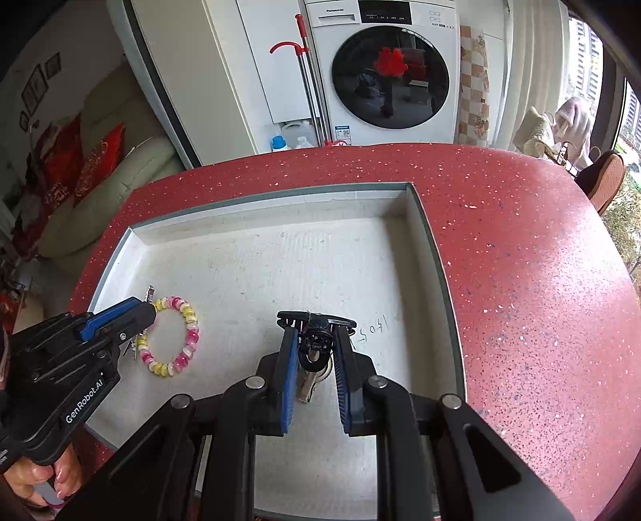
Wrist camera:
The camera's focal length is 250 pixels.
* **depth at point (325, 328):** 11.6 centimetres.
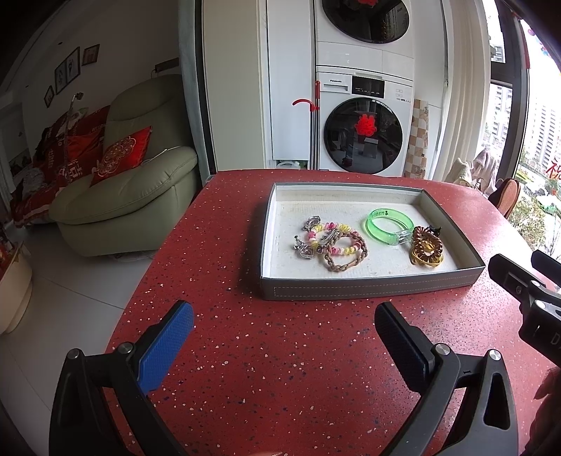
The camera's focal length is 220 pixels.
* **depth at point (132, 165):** 93.5 centimetres.
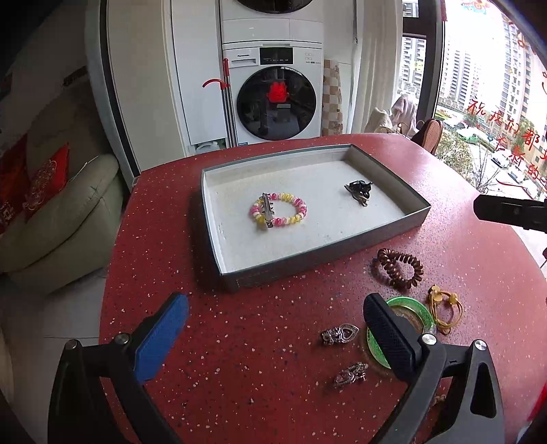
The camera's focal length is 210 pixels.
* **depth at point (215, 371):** 15.1 centimetres.
